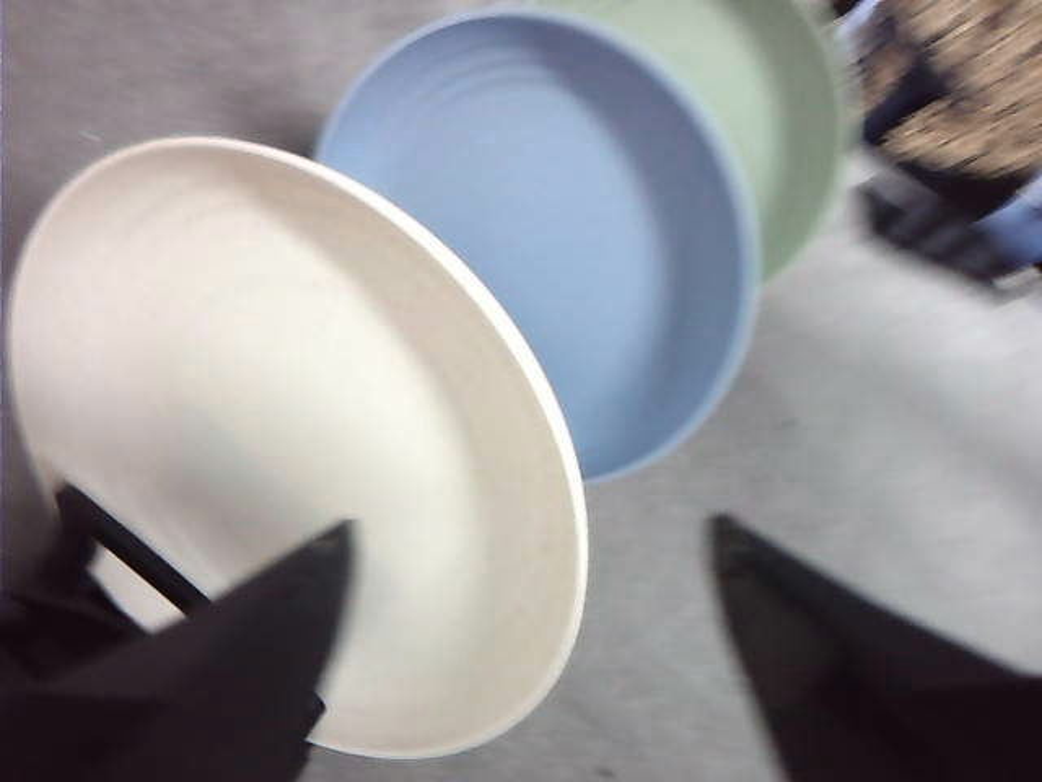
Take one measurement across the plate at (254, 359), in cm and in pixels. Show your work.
Actual size ≈ 19.6 cm
Edge pixels: (59, 194), (562, 664)
Apparent size = √((562 - 59)² + (664 - 194)²) = 688 px
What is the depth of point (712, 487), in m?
0.432
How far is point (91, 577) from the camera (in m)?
0.271
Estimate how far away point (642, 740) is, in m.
0.339
